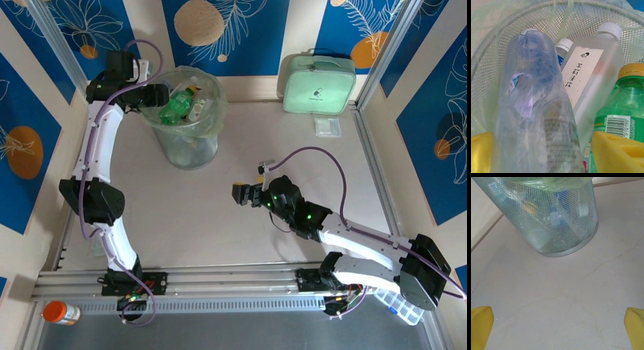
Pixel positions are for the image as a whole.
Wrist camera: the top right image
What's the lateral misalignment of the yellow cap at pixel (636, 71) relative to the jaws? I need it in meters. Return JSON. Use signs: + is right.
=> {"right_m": 0.09}
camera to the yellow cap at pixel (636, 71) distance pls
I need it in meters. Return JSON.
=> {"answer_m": 0.13}
